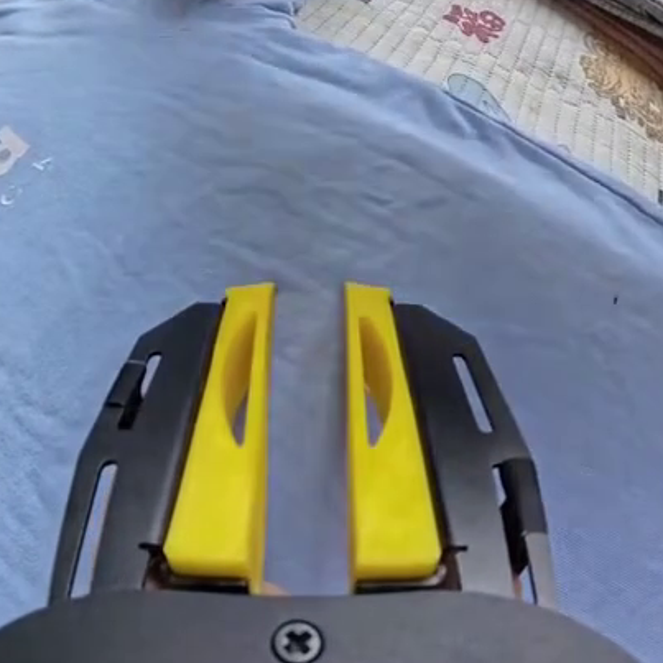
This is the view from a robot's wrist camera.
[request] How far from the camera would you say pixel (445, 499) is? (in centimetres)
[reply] 7.3 cm
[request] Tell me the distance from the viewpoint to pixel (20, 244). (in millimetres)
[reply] 191 mm
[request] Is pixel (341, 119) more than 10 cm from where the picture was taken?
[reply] Yep
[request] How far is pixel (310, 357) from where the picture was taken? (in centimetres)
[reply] 18.3 cm
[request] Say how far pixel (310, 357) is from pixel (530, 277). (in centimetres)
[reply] 11.1 cm
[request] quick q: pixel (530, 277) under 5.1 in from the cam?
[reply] Nope
